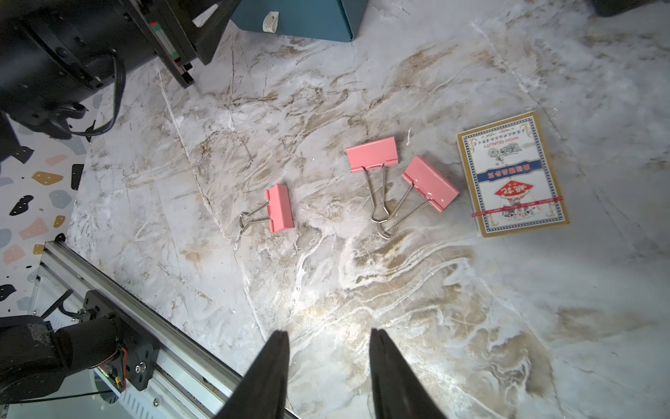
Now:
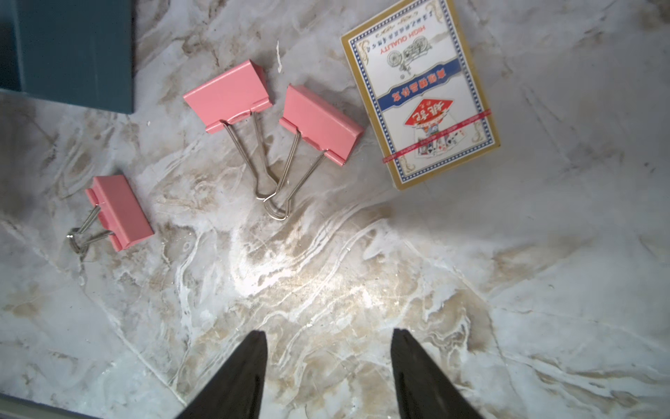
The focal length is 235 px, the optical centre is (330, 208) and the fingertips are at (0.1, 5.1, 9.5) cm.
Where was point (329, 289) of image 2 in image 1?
[410, 301]
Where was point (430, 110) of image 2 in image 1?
[515, 188]
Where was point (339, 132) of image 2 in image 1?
[444, 190]
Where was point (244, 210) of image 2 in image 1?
[360, 226]
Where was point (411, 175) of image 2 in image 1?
[495, 228]
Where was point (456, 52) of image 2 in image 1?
[539, 156]
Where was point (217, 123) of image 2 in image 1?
[360, 167]
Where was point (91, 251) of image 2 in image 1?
[249, 229]
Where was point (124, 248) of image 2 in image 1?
[273, 232]
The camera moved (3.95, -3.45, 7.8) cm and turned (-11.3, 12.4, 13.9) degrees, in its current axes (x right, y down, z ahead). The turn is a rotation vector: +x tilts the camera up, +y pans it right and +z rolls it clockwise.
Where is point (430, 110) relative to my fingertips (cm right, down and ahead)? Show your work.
In image 1: (515, 188)
Lens distortion: small
With the camera's turn undone = (515, 188) rotated by (11.3, -12.4, -13.9) degrees = (437, 111)
Shift in x = 437 − 430 = 7 px, too small to triangulate
Depth by eye ≈ 12.9 cm
Right of the camera ≈ 5.5 cm
Down from the camera ≈ -5.0 cm
From the fingertips = (right, down, depth) − fingertips = (5.5, -5.0, 12.9) − (0.1, 5.1, 9.5) = (5.4, -10.1, 3.4) cm
Between the fingers? no
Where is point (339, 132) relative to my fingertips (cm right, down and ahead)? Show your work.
In image 1: (444, 190)
Lens distortion: small
With the camera's turn undone = (444, 190) rotated by (11.3, -12.4, -13.9) degrees = (377, 125)
Shift in x = 377 − 339 = 38 px
Pixels from centre = 377 − 330 = 47 px
Depth = (focal length × move right − pixels from centre × move ahead) ÷ shift = (235 × 3.95 − 47 × 7.8) ÷ 38 = (928.25 − 366.6) ÷ 38 = 561.65 ÷ 38 = 14.8 cm
Right of the camera ≈ 0.6 cm
Down from the camera ≈ -4.4 cm
From the fingertips = (right, down, depth) − fingertips = (0.6, -4.4, 14.8) − (0.1, 5.1, 9.5) = (0.5, -9.5, 5.3) cm
Between the fingers? no
